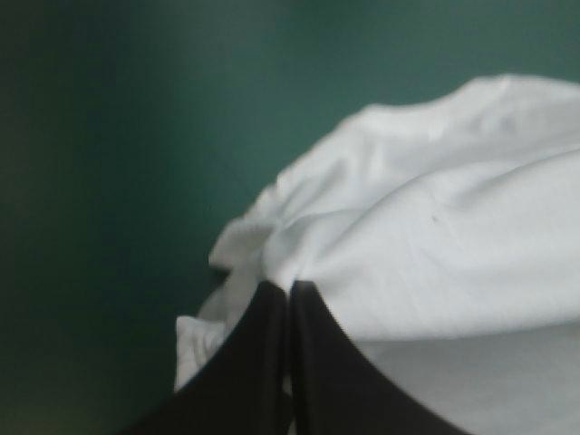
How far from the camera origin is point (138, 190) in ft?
1.232

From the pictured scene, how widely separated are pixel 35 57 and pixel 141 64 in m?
0.092

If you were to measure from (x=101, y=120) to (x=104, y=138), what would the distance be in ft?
0.058

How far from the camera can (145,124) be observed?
39.4 centimetres

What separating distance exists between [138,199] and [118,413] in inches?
6.32

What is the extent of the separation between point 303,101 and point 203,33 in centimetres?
11.5

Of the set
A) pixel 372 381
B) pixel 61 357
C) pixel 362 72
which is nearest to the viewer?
pixel 372 381

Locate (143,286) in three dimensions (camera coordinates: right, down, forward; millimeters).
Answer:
(-112, 72, 353)

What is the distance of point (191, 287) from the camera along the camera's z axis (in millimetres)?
356

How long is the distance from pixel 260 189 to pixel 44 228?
174 mm

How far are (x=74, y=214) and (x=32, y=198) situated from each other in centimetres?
3.7

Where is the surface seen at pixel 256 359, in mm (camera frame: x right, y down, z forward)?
(-5, 29, 79)

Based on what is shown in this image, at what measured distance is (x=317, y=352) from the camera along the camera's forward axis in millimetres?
81

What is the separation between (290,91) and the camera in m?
0.415

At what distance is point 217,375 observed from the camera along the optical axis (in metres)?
0.074

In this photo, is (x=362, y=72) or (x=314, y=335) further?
(x=362, y=72)

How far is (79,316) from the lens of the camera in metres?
0.342

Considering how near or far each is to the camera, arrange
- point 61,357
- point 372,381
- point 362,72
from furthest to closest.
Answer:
1. point 362,72
2. point 61,357
3. point 372,381

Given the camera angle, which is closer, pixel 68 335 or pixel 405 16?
pixel 68 335

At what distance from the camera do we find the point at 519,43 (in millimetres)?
449

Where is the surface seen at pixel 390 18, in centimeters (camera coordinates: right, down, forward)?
(10.3, -17.5, 44.7)

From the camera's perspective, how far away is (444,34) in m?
0.446
